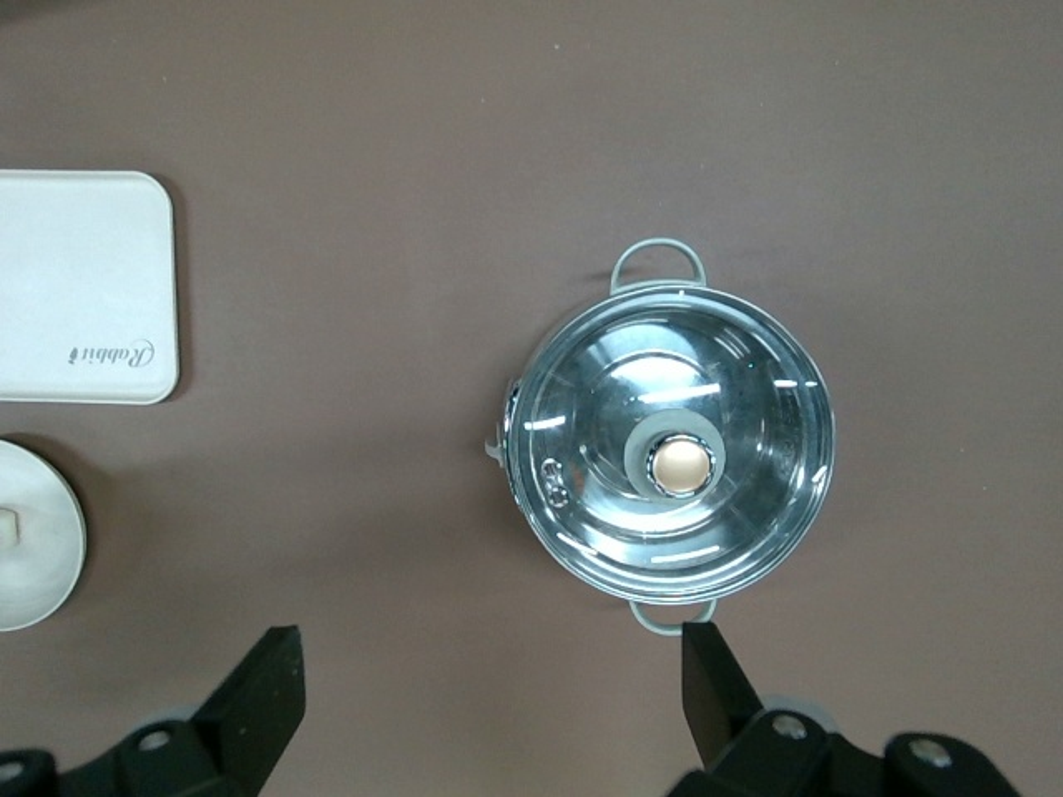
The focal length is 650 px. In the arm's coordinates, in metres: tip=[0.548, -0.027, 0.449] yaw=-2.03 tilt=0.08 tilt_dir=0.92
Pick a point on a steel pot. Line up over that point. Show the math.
Steel pot: pixel (661, 447)
Where the gripper would land: (552, 428)
Error right in the image ≈ 0.078 m
Error up in the image ≈ 0.000 m
Image right, in the arm's axes = (cos(yaw), sin(yaw)) = (cos(-2.03), sin(-2.03)) = (-0.443, -0.896)
Image up, in the arm's axes = (-sin(yaw), cos(yaw)) = (0.896, -0.443)
Move = error right * image right + error up * image up = 0.078 * (-0.443, -0.896) + 0.000 * (0.896, -0.443) = (-0.035, -0.070) m
Target = tip + move = (0.548, -0.027) + (-0.035, -0.070) = (0.513, -0.097) m
Length of the move = sqrt((-0.035)^2 + (-0.070)^2) = 0.078 m
Lined up to begin with (within 0.02 m)? 0.078 >= 0.02, so no
